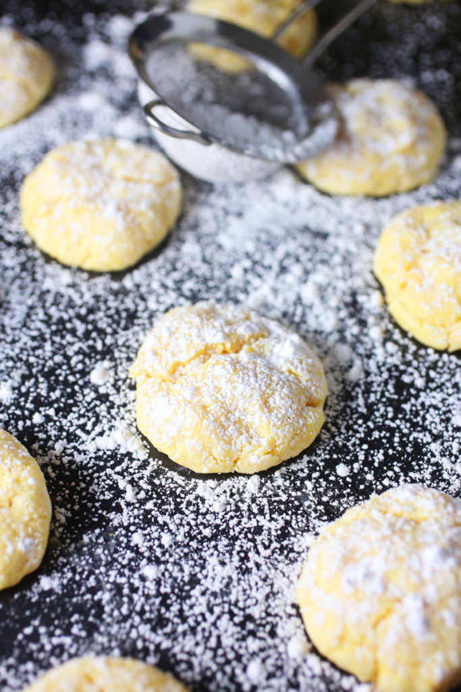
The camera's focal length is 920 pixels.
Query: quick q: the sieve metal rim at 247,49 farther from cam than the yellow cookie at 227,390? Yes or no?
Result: Yes.
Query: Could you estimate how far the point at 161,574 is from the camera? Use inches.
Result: About 9.2 in.
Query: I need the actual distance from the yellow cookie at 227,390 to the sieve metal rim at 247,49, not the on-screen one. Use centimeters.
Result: About 12.7 cm.
